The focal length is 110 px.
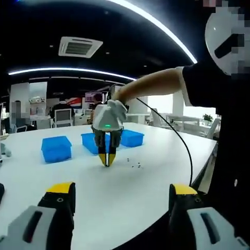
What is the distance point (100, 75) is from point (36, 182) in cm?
499.6

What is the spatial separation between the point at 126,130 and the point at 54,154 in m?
0.454

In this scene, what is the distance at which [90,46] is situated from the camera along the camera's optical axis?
6.423 feet

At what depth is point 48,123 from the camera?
257.7cm

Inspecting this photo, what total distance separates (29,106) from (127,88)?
412.8 centimetres

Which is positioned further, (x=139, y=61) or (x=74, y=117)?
(x=139, y=61)

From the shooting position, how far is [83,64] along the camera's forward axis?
3.157m

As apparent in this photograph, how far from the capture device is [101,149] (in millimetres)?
320

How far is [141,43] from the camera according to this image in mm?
2089

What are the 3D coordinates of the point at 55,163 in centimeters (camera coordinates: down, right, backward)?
(12.9, -24.1, -30.9)

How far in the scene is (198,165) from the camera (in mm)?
332

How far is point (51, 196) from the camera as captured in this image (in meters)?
0.060

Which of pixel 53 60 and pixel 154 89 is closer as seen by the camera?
pixel 154 89

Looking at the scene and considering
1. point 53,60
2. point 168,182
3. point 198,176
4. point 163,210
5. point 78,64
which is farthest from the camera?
point 78,64

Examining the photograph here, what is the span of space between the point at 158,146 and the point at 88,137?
1.204ft

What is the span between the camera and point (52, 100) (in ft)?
13.833

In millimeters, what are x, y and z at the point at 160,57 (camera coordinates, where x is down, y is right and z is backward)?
(-2052, 1088, -2748)

